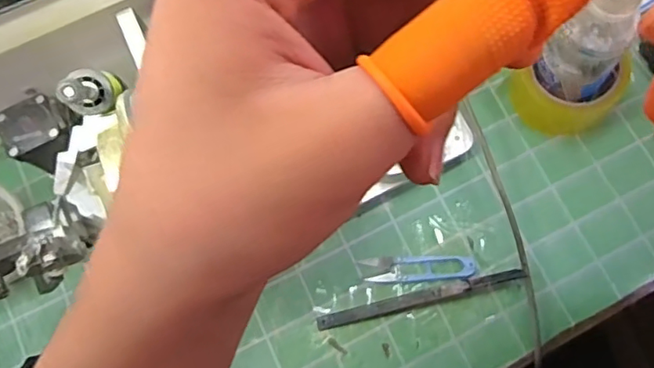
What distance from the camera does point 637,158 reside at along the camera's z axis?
1.572 feet

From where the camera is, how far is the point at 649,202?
0.468 m

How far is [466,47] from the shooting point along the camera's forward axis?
110 millimetres

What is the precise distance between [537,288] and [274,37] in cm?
40.8

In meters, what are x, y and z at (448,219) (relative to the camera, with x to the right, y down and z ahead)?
(0.112, 0.032, 0.486)

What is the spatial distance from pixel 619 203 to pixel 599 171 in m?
0.035

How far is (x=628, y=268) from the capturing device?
0.453 metres

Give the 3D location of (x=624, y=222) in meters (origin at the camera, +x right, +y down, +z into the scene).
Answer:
(0.269, 0.035, 0.464)

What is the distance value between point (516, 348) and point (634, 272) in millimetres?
125

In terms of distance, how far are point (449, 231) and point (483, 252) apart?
35 millimetres

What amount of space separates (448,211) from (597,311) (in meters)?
0.155

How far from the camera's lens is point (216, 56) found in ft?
0.396

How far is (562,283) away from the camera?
0.458 m

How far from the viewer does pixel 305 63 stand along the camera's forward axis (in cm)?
12.9

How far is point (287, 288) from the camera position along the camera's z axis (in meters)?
0.488

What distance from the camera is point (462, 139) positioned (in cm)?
49.1

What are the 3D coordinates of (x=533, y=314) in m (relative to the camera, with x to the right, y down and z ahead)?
(0.175, 0.110, 0.442)

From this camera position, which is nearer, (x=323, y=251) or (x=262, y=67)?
(x=262, y=67)

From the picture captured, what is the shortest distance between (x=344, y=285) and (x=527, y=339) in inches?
6.48

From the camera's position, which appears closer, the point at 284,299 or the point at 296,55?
the point at 296,55

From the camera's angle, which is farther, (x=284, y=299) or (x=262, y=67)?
(x=284, y=299)
